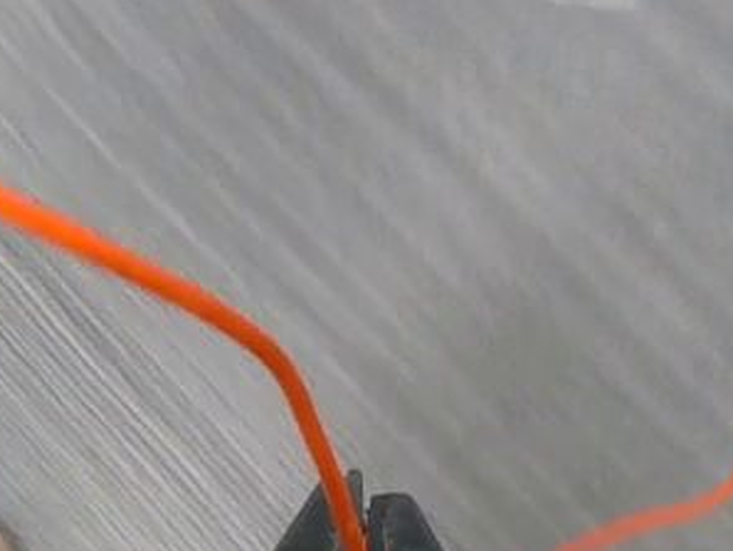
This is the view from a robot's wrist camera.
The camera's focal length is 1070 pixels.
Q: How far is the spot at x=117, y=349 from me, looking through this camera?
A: about 25.3 cm
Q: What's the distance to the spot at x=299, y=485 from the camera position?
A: about 24.5 cm
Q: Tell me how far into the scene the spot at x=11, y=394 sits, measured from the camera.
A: about 25.3 cm
